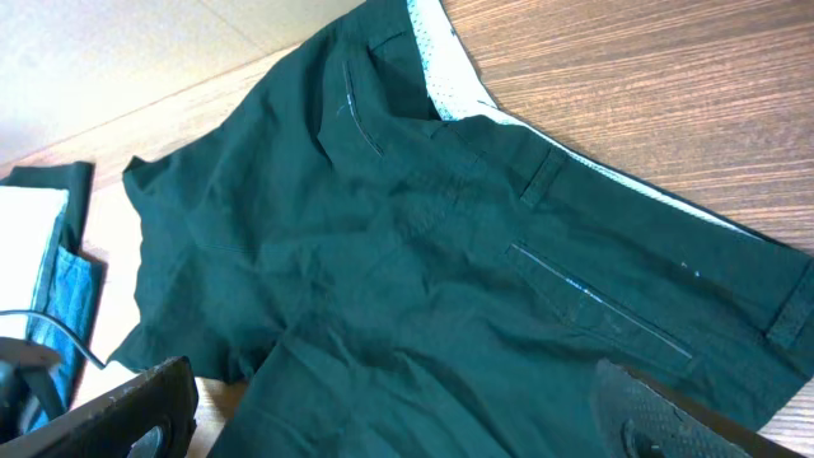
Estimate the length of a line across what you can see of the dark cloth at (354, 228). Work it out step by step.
Actual span ≈ 57.9 cm
Endpoints: (141, 228), (744, 228)
Span in the image = 744 − 141 = 603 px
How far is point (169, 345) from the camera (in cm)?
42.8
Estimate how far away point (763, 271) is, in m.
0.24
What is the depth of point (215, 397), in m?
0.42
